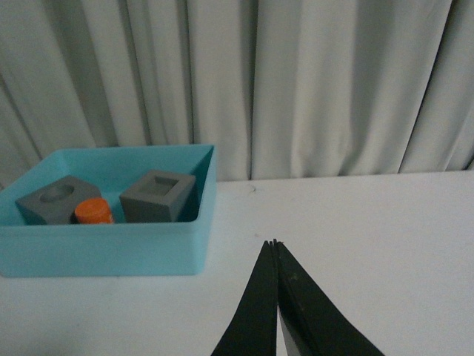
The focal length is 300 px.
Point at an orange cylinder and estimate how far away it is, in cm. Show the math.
Position in the image: (92, 211)
Edges: (75, 211), (110, 209)
Apparent size = √((110 - 75)² + (211 - 209)²) = 35 px
Physical size ≈ 4.9 cm
Depth = focal length · physical size / apparent size = 300 · 4.9 / 35 = 42.0 cm
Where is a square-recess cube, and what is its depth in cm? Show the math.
Position in the image: (157, 199)
Edges: (120, 196), (192, 196)
Apparent size = 192 - 120 = 72 px
Physical size ≈ 11.2 cm
Depth = focal length · physical size / apparent size = 300 · 11.2 / 72 = 46.7 cm
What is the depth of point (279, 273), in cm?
8.0
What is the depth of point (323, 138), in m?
0.603
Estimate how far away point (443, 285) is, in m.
0.399
